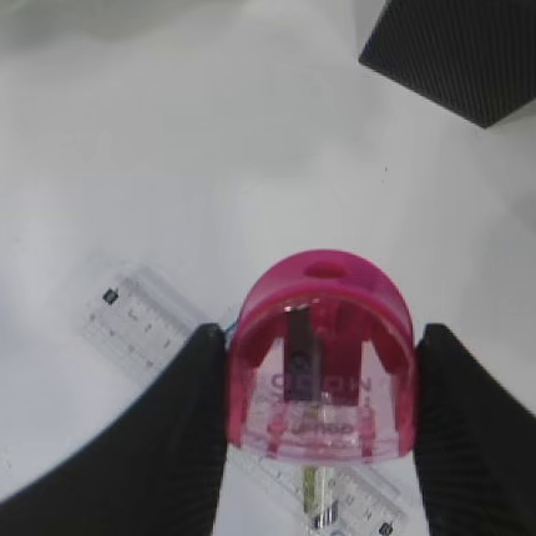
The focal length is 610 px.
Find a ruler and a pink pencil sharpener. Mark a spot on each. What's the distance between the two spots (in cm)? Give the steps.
Ruler: pixel (137, 320), depth ≈ 26.6 cm
Pink pencil sharpener: pixel (323, 392), depth ≈ 11.3 cm
Difference across the image ≈ 8.2 cm
Depth difference = 26.6 − 11.3 = 15.3 cm
Straight-line distance = √(difference across the image² + depth difference²) = √(8.2² + 15.3²) = 17.4 cm
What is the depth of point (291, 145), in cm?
28.4
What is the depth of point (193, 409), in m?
0.085
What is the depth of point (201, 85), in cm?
28.1
